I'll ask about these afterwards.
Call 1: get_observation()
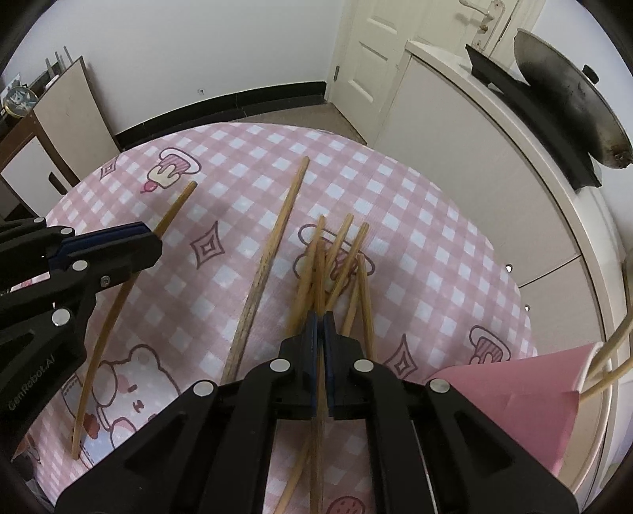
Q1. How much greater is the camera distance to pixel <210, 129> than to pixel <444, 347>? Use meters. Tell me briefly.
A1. 0.052 m farther.

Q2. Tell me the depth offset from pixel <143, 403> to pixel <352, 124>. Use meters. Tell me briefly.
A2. Roughly 1.185 m.

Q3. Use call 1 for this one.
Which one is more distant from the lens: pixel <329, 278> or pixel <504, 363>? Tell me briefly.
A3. Pixel <329, 278>.

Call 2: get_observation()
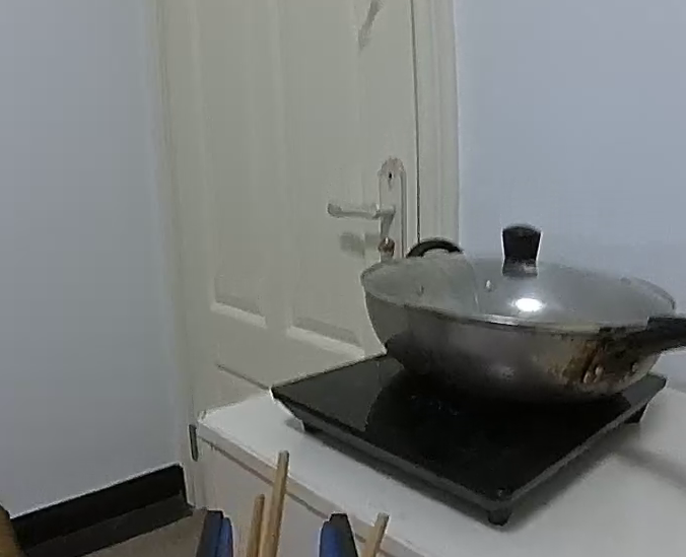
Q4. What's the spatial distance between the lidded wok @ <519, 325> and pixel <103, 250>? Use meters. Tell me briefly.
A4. Just about 1.382 m.

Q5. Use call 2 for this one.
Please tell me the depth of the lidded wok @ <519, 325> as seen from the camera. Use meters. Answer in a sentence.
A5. The depth is 0.473 m.

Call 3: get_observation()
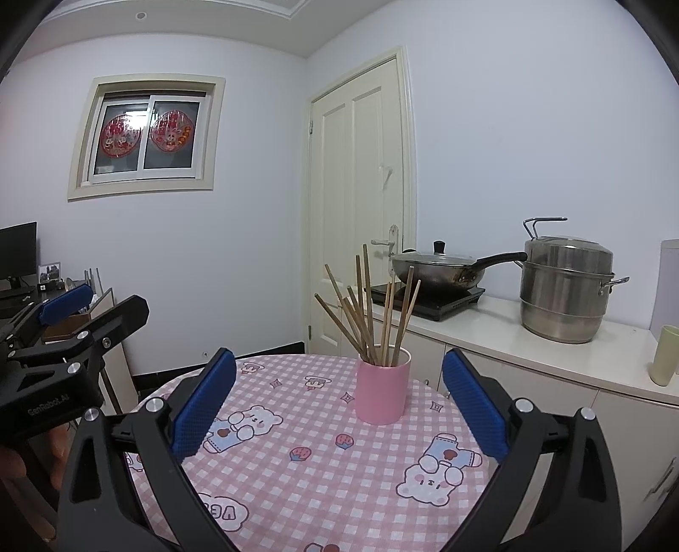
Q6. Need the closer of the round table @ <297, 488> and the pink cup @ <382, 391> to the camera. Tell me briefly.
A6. the round table

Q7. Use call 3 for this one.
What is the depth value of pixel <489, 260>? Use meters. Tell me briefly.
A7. Roughly 0.578 m.

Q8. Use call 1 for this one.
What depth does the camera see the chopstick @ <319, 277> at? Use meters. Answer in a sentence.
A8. The depth is 0.146 m.

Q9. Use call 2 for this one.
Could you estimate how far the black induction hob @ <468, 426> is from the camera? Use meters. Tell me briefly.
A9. Depth: 0.530 m.

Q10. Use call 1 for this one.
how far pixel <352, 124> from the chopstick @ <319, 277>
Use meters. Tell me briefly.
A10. Around 1.409 m, point to point.

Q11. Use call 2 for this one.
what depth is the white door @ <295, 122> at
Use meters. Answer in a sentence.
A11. It's roughly 1.221 m from the lens.

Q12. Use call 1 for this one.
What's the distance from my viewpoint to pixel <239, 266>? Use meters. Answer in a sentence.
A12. It's 0.146 m away.

